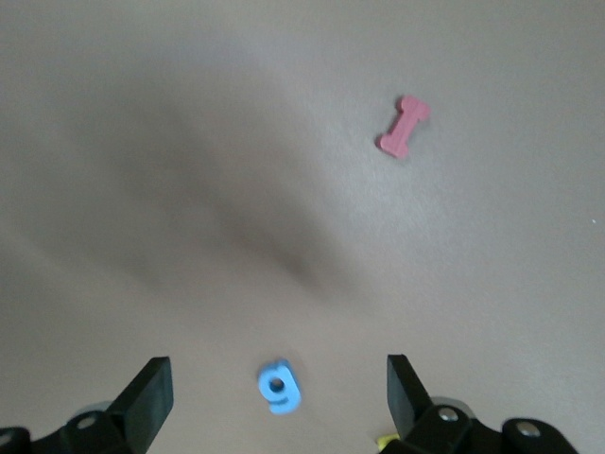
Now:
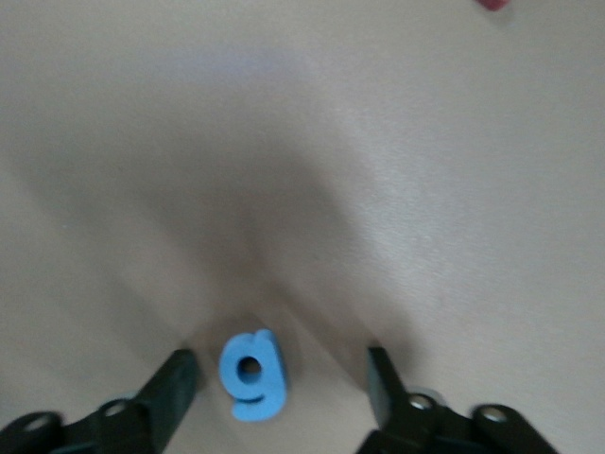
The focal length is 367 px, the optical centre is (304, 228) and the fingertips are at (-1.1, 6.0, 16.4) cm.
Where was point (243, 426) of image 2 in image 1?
[277, 417]
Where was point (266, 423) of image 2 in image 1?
[292, 412]
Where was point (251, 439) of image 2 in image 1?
[284, 422]
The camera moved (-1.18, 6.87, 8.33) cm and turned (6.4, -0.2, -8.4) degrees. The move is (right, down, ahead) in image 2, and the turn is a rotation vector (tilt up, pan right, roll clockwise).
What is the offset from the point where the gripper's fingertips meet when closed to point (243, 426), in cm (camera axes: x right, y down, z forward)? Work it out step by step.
In image 1: (277, 417)
Lens distortion: small
Without the rotation = (277, 417) rotated by (-6.4, 0.2, 8.4) degrees = (244, 466)
Disparity in y = 466 − 426 = 40 px
Pixels from centre = 466 − 228 = 238 px
Depth = (focal length × move down − pixels from centre × move ahead) ÷ disparity = (367 × 6.87 − 238 × 8.33) ÷ 40 = (2521.29 − 1982.54) ÷ 40 = 538.75 ÷ 40 = 13.5 cm
Right of the camera = (x − centre x) × depth ÷ focal length = (243 − 304) × 13.5 ÷ 367 = -2.2 cm
Down from the camera = (y − centre y) × depth ÷ focal length = (426 − 228) × 13.5 ÷ 367 = 7.3 cm
From the fingertips = (right, down, depth) − fingertips = (-2.2, 7.3, 13.5) − (-1.1, 6.0, 16.4) = (-1.1, 1.3, -2.9) cm
If I closed now, would that point be between the fingertips? maybe
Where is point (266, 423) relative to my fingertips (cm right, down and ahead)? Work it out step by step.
In image 1: (292, 412)
Lens distortion: small
Without the rotation = (292, 412) rotated by (-6.4, 0.2, 8.4) degrees = (261, 462)
Disparity in y = 462 − 423 = 39 px
Pixels from centre = 462 − 228 = 234 px
Depth = (focal length × move down − pixels from centre × move ahead) ÷ disparity = (367 × 6.87 − 234 × 8.33) ÷ 39 = (2521.29 − 1949.22) ÷ 39 = 572.07 ÷ 39 = 14.7 cm
Right of the camera = (x − centre x) × depth ÷ focal length = (266 − 304) × 14.7 ÷ 367 = -1.5 cm
Down from the camera = (y − centre y) × depth ÷ focal length = (423 − 228) × 14.7 ÷ 367 = 7.8 cm
From the fingertips = (right, down, depth) − fingertips = (-1.5, 7.8, 14.7) − (-1.1, 6.0, 16.4) = (-0.4, 1.8, -1.7) cm
If I closed now, would that point be between the fingertips? maybe
